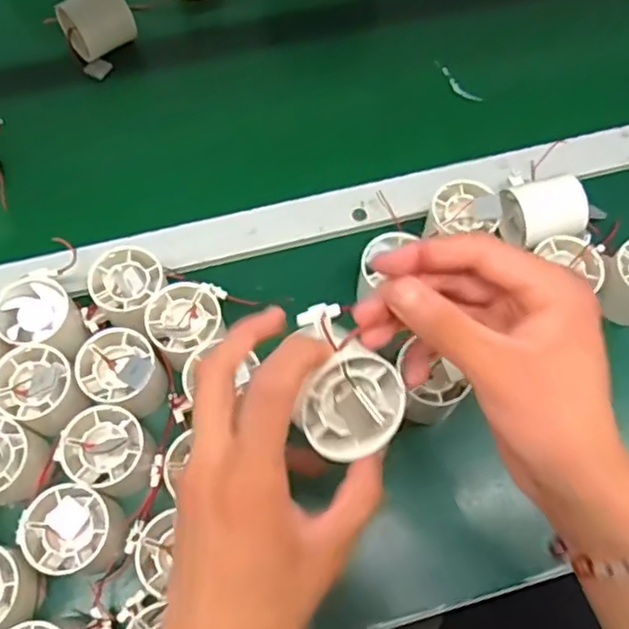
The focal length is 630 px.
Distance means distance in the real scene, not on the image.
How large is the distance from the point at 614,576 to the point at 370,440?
128mm

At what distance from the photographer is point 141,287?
1.537 feet

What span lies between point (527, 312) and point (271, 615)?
7.07 inches

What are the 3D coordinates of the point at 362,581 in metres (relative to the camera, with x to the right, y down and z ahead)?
(0.050, 0.277, 0.653)

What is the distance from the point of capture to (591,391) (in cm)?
28.3

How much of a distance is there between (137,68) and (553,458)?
22.23 inches

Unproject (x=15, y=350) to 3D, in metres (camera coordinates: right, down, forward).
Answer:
(-0.210, 0.025, 0.441)

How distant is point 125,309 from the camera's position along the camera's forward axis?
0.462 metres

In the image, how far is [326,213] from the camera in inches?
21.35

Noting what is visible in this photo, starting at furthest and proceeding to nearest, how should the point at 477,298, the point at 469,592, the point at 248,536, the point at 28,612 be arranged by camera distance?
the point at 469,592 → the point at 28,612 → the point at 477,298 → the point at 248,536

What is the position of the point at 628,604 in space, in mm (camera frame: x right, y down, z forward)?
(150, 138, 300)

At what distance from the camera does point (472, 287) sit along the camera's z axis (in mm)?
309

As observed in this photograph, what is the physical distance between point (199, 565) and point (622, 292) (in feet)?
1.202

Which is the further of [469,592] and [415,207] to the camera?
[469,592]

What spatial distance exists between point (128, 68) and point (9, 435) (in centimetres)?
40.3

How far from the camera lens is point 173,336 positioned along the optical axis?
45.5cm

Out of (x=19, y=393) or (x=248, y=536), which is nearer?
(x=248, y=536)

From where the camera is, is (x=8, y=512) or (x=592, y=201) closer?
(x=8, y=512)

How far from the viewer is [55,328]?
0.458 metres

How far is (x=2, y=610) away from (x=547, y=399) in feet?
1.115

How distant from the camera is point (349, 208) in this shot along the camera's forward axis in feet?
1.788

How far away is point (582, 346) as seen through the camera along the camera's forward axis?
285 millimetres

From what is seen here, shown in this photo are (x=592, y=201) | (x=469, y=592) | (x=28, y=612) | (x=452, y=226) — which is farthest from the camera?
(x=469, y=592)
